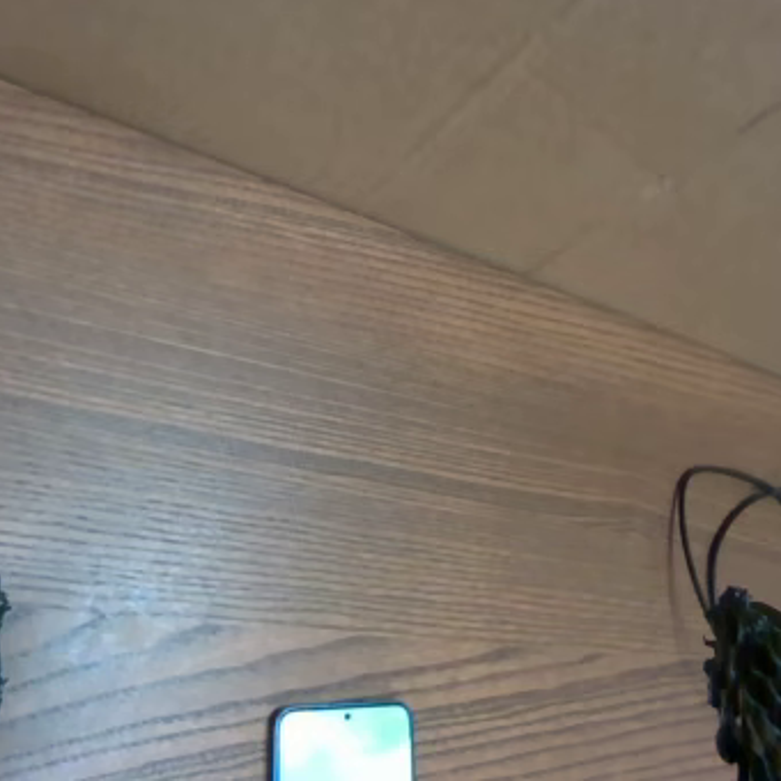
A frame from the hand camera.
Operator: 7cm forward along the gripper axis — would that still leave it short of the phone? Yes or no?
Robot: yes
Operator: how far left-right is the phone relative to the hand
A rough figure will do.
Robot: That's 1cm left.
